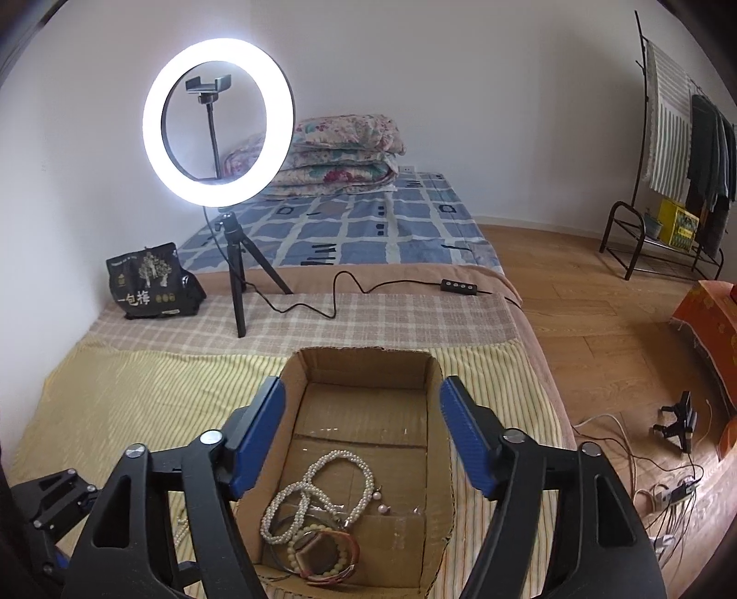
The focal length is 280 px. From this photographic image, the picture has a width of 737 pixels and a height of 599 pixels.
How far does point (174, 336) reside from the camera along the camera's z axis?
445mm

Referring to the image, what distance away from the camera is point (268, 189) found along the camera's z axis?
3.486 ft

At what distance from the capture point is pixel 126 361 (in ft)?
1.267

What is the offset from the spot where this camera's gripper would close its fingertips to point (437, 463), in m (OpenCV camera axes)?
(0.070, 0.113, 0.105)

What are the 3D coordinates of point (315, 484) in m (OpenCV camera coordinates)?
(-0.049, 0.184, 0.250)

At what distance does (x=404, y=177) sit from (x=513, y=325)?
1115mm

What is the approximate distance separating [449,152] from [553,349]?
1.136 metres

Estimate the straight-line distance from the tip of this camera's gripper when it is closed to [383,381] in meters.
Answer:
0.215

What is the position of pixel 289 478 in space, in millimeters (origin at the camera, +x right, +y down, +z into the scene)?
(-78, 182, 255)

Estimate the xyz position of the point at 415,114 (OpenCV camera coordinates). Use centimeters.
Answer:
(27.6, -100.3, 121.4)

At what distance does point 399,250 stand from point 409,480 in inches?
20.80

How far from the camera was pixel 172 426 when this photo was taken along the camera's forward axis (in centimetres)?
29.9

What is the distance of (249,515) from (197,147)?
118.5cm

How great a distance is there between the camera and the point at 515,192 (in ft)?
4.599

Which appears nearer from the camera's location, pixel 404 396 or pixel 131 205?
pixel 404 396

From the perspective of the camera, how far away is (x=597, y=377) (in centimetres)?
65.5

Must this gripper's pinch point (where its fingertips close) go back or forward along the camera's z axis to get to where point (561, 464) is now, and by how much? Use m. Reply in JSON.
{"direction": "back", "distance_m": 0.069}

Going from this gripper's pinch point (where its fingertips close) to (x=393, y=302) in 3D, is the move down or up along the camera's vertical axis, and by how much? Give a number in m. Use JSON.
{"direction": "up", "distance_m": 0.043}

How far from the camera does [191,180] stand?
1.126 ft

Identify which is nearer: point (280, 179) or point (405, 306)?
point (405, 306)

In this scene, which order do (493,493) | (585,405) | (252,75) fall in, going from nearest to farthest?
1. (493,493)
2. (252,75)
3. (585,405)

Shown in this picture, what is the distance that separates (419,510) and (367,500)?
5.3 cm

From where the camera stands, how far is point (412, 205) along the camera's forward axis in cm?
95.3

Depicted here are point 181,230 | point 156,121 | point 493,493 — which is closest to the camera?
point 493,493

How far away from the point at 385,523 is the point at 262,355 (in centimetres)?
28.4

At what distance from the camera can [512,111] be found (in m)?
1.103

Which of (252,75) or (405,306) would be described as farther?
(405,306)
